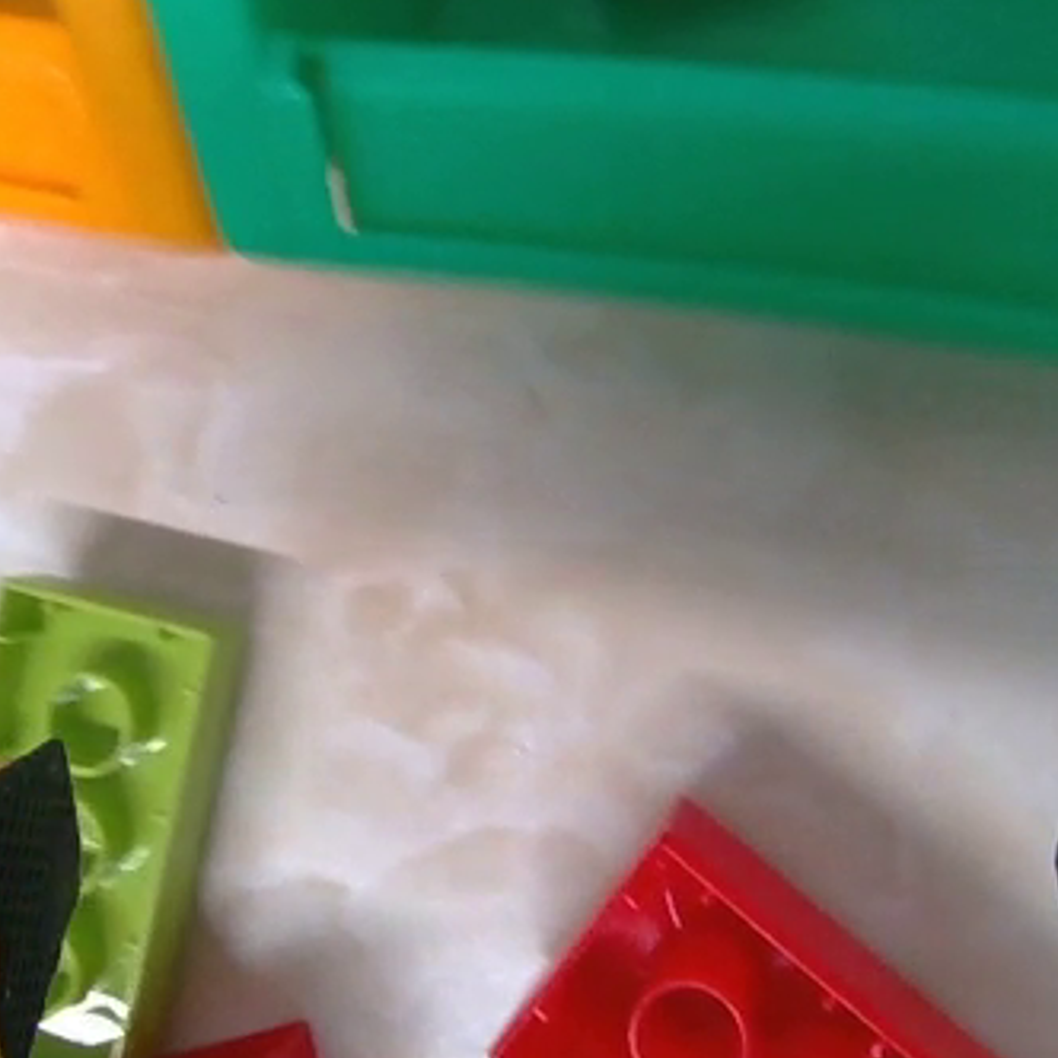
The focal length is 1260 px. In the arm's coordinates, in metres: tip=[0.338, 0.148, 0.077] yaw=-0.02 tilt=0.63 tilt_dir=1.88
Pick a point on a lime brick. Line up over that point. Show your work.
Lime brick: pixel (113, 766)
Going straight down, the gripper lands at: (683, 703)
Gap right in the picture ≈ -0.072 m
Gap up in the picture ≈ -0.008 m
Picture right, in the arm's axes = (cos(yaw), sin(yaw)) = (cos(-0.02), sin(-0.02)) = (1.000, -0.020)
Picture up, in the arm's axes = (-sin(yaw), cos(yaw)) = (0.020, 1.000)
Move = gap right × picture right + gap up × picture up = -0.072 × (1.000, -0.020) + (-0.008) × (0.020, 1.000) = (-0.072, -0.007) m
Target = tip + move = (0.338, 0.148) + (-0.072, -0.007) = (0.266, 0.141) m
Distance to move = √((-0.072)² + (-0.007)²) = 0.072 m
Lined up before the move (within 0.02 m)? 0.072 ≥ 0.02, so no
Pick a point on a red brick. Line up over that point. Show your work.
Red brick: pixel (728, 1021)
Going straight down, the gripper lands at: (683, 703)
Gap right in the picture ≈ 0.007 m
Gap up in the picture ≈ -0.031 m
Picture right, in the arm's axes = (cos(yaw), sin(yaw)) = (cos(-0.02), sin(-0.02)) = (1.000, -0.020)
Picture up, in the arm's axes = (-sin(yaw), cos(yaw)) = (0.020, 1.000)
Move = gap right × picture right + gap up × picture up = 0.007 × (1.000, -0.020) + (-0.031) × (0.020, 1.000) = (0.006, -0.031) m
Target = tip + move = (0.338, 0.148) + (0.006, -0.031) = (0.344, 0.117) m
Distance to move = √(0.006² + (-0.031)²) = 0.032 m
Lined up before the move (within 0.02 m)? 0.032 ≥ 0.02, so no
